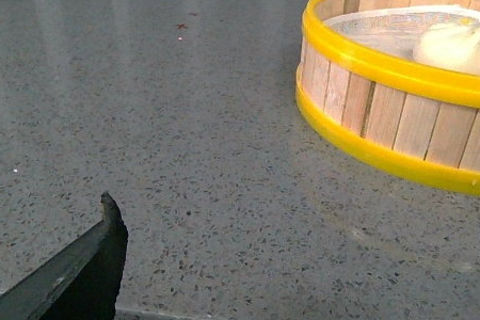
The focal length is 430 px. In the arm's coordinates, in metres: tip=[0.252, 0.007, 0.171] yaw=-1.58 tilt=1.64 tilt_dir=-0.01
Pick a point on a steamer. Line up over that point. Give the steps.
Steamer: at (454, 95)
Where the gripper would land: below the picture
Offset right in the picture ≈ 0.085 m
Offset up in the picture ≈ 0.113 m
Picture right, in the arm's axes = (cos(yaw), sin(yaw)) = (cos(-1.58), sin(-1.58)) = (-0.009, -1.000)
Picture up, in the arm's axes = (-sin(yaw), cos(yaw)) = (1.000, -0.009)
Move = offset right × picture right + offset up × picture up = 0.085 × (-0.009, -1.000) + 0.113 × (1.000, -0.009) = (0.112, -0.086) m
Goal = tip + move = (0.252, 0.007) + (0.112, -0.086) = (0.364, -0.079) m
Distance to move = √(0.112² + (-0.086)²) = 0.141 m
Lined up to begin with (within 0.02 m)? 0.141 ≥ 0.02, so no
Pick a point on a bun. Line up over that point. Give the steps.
Bun: at (457, 46)
Where the gripper would land: below the picture
Offset right in the picture ≈ 0.121 m
Offset up in the picture ≈ 0.198 m
Picture right, in the arm's axes = (cos(yaw), sin(yaw)) = (cos(-1.58), sin(-1.58)) = (-0.009, -1.000)
Picture up, in the arm's axes = (-sin(yaw), cos(yaw)) = (1.000, -0.009)
Move = offset right × picture right + offset up × picture up = 0.121 × (-0.009, -1.000) + 0.198 × (1.000, -0.009) = (0.197, -0.123) m
Goal = tip + move = (0.252, 0.007) + (0.197, -0.123) = (0.449, -0.116) m
Distance to move = √(0.197² + (-0.123)²) = 0.232 m
Lined up to begin with (within 0.02 m)? 0.232 ≥ 0.02, so no
